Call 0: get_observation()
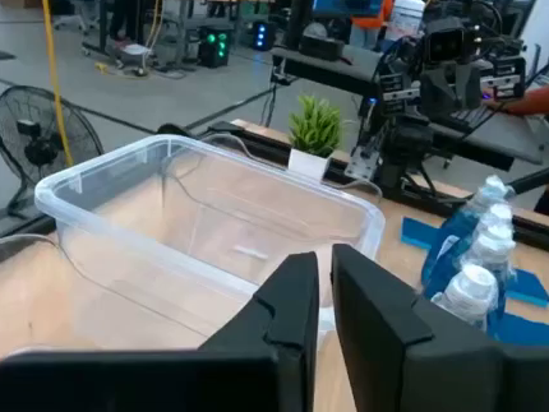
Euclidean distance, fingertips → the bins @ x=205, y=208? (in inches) about 15 inches
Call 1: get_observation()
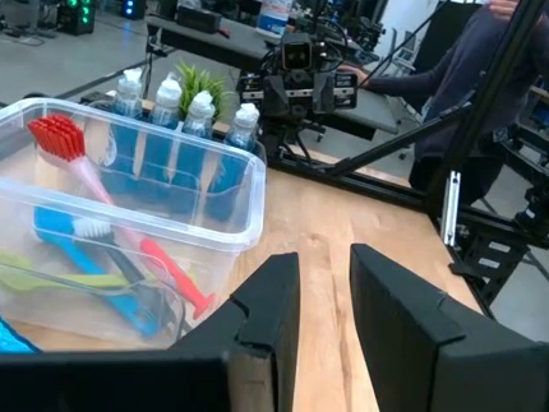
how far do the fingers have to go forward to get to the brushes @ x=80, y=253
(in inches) about 7 inches
